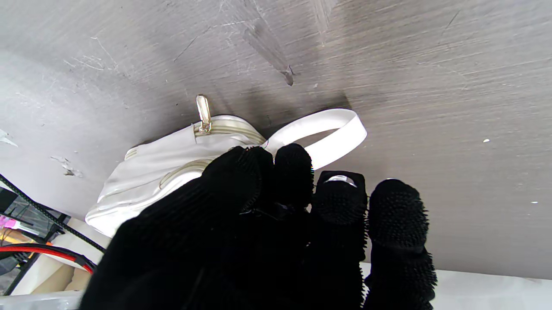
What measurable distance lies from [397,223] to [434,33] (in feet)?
0.367

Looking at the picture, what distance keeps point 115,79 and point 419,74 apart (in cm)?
25.3

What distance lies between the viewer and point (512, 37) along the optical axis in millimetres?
123

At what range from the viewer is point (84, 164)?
0.417 metres

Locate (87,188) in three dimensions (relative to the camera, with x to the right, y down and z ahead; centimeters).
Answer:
(-42.2, 5.6, 54.2)

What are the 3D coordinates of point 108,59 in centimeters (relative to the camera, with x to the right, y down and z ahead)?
(-14.0, -9.1, 20.2)

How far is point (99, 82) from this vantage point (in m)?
0.230

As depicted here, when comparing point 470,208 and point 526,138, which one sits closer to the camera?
point 526,138

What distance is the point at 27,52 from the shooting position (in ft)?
0.709

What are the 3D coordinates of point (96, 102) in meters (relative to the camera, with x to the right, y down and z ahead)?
(-0.191, -0.069, 0.258)

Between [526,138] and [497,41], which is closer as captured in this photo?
[497,41]

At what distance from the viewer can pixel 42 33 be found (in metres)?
0.194

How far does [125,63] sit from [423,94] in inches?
9.36

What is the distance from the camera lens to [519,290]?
0.396m

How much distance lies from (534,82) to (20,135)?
614 mm

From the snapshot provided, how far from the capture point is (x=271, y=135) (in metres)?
0.238

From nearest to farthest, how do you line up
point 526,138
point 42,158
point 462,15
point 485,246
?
point 462,15 → point 526,138 → point 485,246 → point 42,158

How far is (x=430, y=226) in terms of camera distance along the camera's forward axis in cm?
32.2

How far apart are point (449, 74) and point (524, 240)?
0.995ft

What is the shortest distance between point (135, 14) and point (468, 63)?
218mm

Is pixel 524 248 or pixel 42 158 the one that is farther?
pixel 42 158

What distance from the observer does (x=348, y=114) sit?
183 millimetres

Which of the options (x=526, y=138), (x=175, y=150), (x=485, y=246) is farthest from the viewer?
(x=485, y=246)
